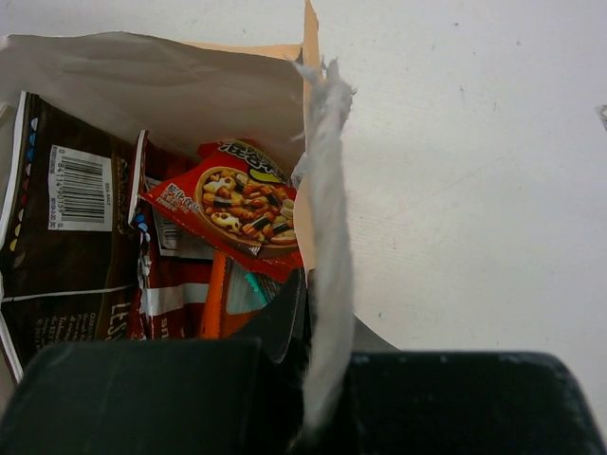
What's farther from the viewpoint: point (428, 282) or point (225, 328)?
Point (428, 282), by depth.
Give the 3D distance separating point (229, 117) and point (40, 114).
About 3.7 in apart.
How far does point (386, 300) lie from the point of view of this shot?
Close to 15.7 in.
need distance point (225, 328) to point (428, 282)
9.3 in
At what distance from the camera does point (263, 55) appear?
Roughly 6.2 in.
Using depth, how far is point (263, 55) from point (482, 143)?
Just about 13.5 in.
